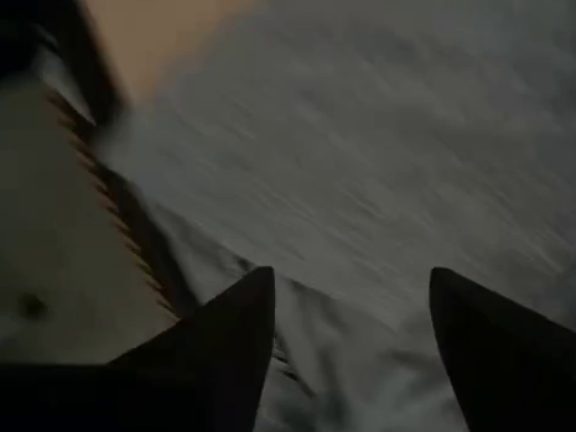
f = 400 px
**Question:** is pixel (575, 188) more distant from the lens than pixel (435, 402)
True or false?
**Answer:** false

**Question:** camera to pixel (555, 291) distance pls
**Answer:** 140 mm

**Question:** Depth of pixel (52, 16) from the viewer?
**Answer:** 160 mm

